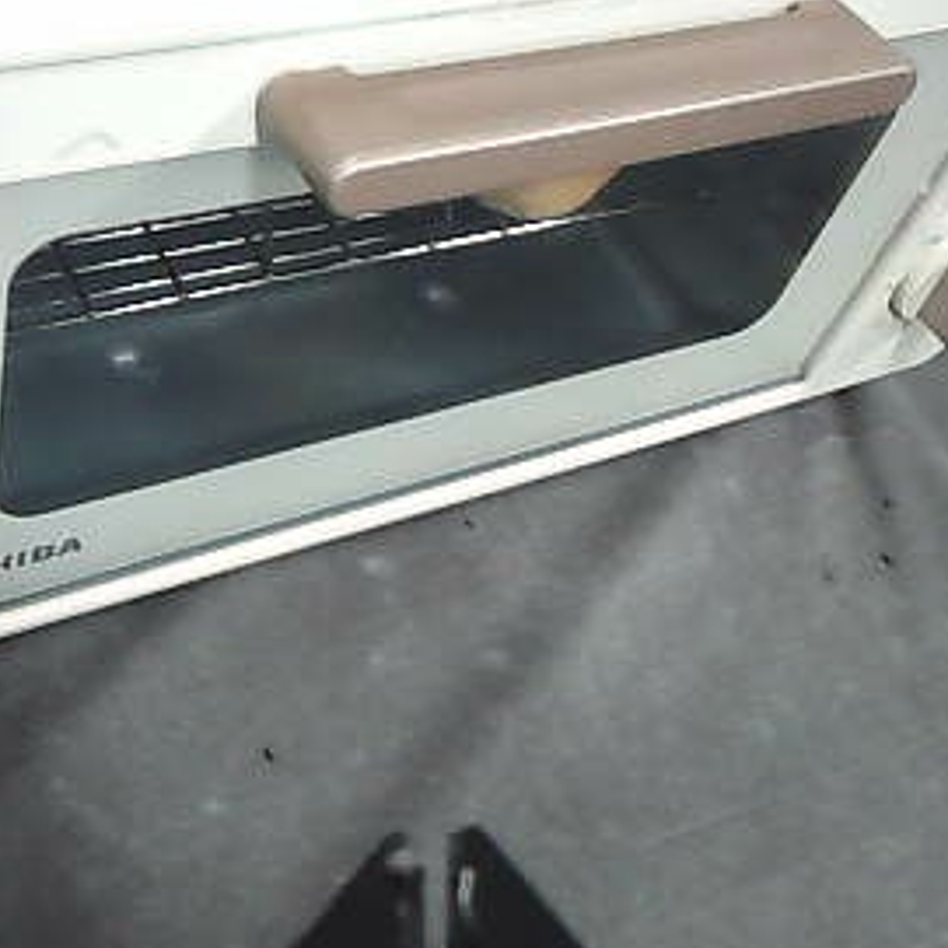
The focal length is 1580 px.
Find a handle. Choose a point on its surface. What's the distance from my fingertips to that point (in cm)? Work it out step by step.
Where the fingertips would meet: pixel (438, 819), depth ≈ 13.3 cm
Handle: pixel (477, 127), depth ≈ 27.2 cm
Ahead = object depth − fingertip depth = 27.2 − 13.3 = 13.9 cm
Right of the fingertips ≈ 0.7 cm
Down from the fingertips ≈ -9.1 cm
Straight-line distance = √(ahead² + right² + down²) = √(13.9² + 0.7² + (-9.1)²) = 16.6 cm
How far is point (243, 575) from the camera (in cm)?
44.0
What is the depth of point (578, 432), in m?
0.450
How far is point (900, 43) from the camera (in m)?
0.361
